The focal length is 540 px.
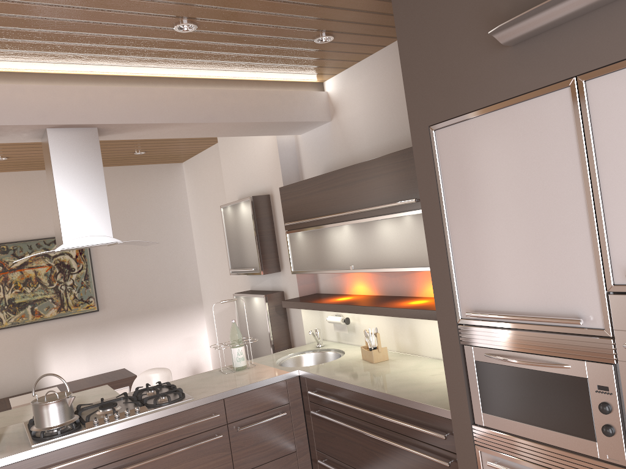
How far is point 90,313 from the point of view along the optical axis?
5.48m

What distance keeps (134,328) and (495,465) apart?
451 cm

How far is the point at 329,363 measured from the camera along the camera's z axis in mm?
3301

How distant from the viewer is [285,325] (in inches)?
163

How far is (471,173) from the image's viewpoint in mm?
1938

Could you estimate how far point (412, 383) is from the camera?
267 centimetres

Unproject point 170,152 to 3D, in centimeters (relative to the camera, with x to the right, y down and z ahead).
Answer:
(-142, -81, 540)

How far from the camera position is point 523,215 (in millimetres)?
1779

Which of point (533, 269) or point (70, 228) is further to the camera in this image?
point (70, 228)

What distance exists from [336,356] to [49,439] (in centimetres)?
177

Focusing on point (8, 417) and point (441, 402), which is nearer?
point (441, 402)

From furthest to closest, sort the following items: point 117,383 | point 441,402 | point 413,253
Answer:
1. point 117,383
2. point 413,253
3. point 441,402

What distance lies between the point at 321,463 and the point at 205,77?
2.33 metres

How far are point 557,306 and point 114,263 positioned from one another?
15.9ft

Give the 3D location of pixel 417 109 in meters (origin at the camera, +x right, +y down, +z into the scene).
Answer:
(0.41, -0.49, 2.11)

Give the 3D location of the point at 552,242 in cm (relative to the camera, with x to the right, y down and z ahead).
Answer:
(75, 3, 170)

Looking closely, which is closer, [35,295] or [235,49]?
[235,49]

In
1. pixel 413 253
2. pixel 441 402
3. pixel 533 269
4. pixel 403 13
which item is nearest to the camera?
pixel 533 269

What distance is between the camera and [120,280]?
18.6 feet

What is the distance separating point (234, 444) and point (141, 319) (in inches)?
121

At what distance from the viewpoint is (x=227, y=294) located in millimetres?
5492

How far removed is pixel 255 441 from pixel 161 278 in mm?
3176

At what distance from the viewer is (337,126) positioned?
357cm
